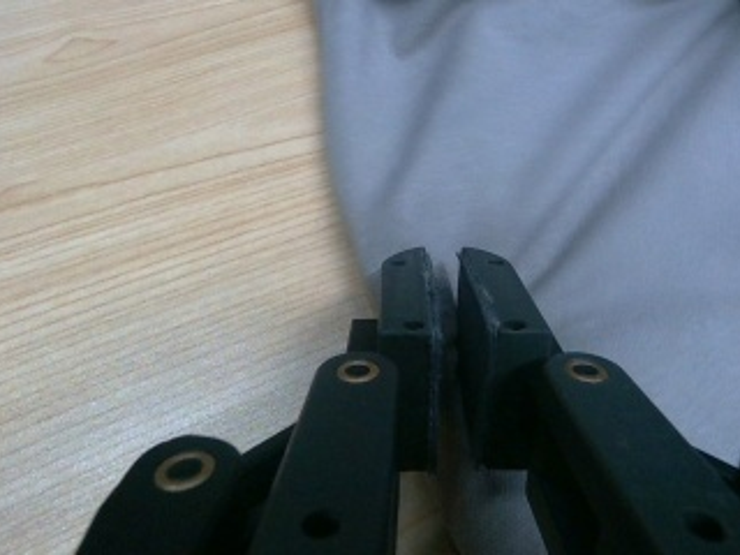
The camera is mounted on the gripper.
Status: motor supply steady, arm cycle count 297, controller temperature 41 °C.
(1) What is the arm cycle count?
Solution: 297 cycles
(2) Taking depth into account, what's the distance between the spot at pixel (102, 197) and the spot at pixel (158, 327)? No need to be exact. Reply in plain English.
Solution: They're about 4 centimetres apart.
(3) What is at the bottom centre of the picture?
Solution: It is a black two-fingered robot gripper.
(4) Estimate depth: the spot at pixel (158, 327). No need to be exact. Reply in plain English.
Solution: I'd estimate 12 centimetres.
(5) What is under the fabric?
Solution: A light wood-grain surface.
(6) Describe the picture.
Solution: A black gripper reaches toward the edge of a wrinkled grey cloth lying on a light wood-grain surface.
(7) Not the pixel distance, the real one: how far is the cloth at (655, 174) from the spot at pixel (588, 220)? No need to be exact. Reply in plain English.
Solution: I get 3 centimetres.
(8) Along the viewing direction, how far away is the spot at pixel (678, 151)? No need to be exact. Reply in plain English.
Solution: The spot at pixel (678, 151) sits about 13 centimetres away.
